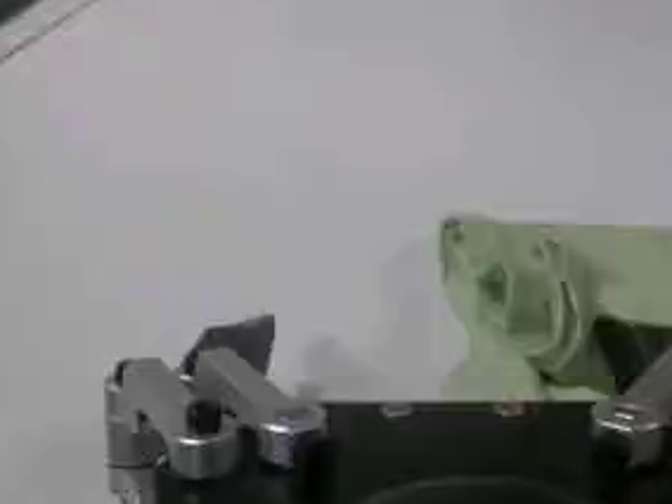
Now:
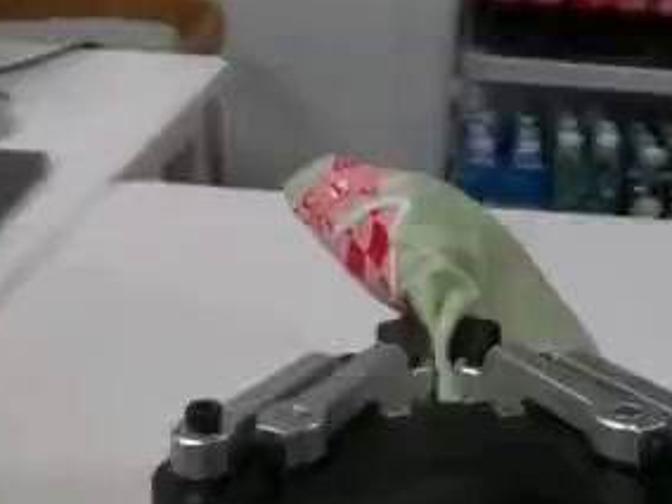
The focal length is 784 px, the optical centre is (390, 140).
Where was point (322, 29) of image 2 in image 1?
out of view
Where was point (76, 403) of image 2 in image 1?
[150, 69]
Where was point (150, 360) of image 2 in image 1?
[218, 45]
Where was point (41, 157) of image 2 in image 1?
out of view
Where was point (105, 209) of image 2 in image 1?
out of view
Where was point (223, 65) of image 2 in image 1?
out of view
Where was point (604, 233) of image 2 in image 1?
out of view
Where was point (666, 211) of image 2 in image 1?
out of view
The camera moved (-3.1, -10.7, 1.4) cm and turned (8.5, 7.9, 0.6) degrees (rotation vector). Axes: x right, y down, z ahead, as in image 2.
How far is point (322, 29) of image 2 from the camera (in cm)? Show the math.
In image 1: out of view, so can't triangulate
Depth by eye ≈ 191.7 cm
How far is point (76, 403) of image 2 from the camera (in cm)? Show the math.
In image 1: (150, 69)
Lens distortion: small
Without the rotation = (150, 69) rotated by (-8.5, -7.9, -0.6) degrees = (26, 188)
Shift in y = 188 − 403 = -215 px
Pixels from centre = 188 − 140 = 48 px
Depth = (focal length × move down − pixels from centre × move ahead) ÷ shift = (784 × (-10.7) − 48 × 1.4) ÷ (-215) = (-8388.8 − 67.2) ÷ (-215) = -8456 ÷ (-215) = 39.3 cm
